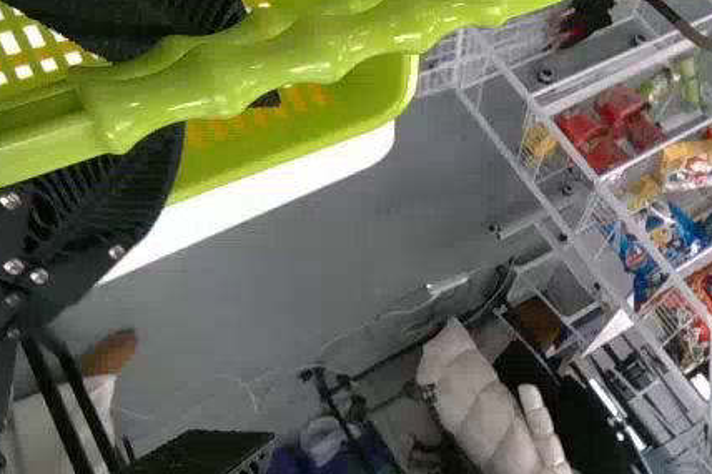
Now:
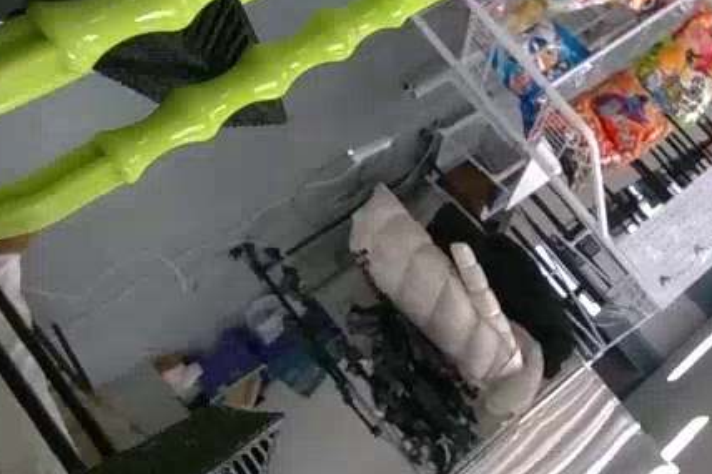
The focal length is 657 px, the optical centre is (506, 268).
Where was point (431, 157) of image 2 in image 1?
[503, 292]
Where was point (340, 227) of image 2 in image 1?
[408, 356]
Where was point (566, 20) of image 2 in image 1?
[680, 199]
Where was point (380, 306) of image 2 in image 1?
[443, 445]
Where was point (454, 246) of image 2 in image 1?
[523, 388]
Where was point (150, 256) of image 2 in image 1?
[227, 377]
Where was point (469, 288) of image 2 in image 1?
[534, 431]
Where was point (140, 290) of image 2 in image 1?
[211, 408]
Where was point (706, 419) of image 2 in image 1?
out of view
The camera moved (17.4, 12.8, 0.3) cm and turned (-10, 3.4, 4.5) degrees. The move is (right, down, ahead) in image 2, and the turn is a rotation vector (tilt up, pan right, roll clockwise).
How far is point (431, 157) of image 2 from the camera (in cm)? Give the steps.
In image 1: (503, 292)
Lens distortion: small
With the camera's turn undone = (503, 292) rotated by (10, -3.4, -4.5) degrees = (461, 178)
Shift in x = 461 − 431 = 30 px
Pixels from centre = 461 − 506 = -45 px
Depth = (focal length × move right − pixels from centre × move ahead) ÷ shift = (657 × 17.4 − (-45) × 0.3) ÷ 30 = (11431.8 − (-13.5)) ÷ 30 = 11445.3 ÷ 30 = 381.5 cm
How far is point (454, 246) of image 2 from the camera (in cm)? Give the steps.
In image 1: (523, 388)
Lens distortion: small
With the camera's turn undone = (523, 388) rotated by (10, -3.4, -4.5) degrees = (489, 272)
Shift in x = 489 − 454 = 35 px
Pixels from centre = 489 − 506 = -17 px
Depth = (focal length × move right − pixels from centre × move ahead) ÷ shift = (657 × 17.4 − (-17) × 0.3) ÷ 35 = (11431.8 − (-5.1)) ÷ 35 = 11436.9 ÷ 35 = 326.8 cm
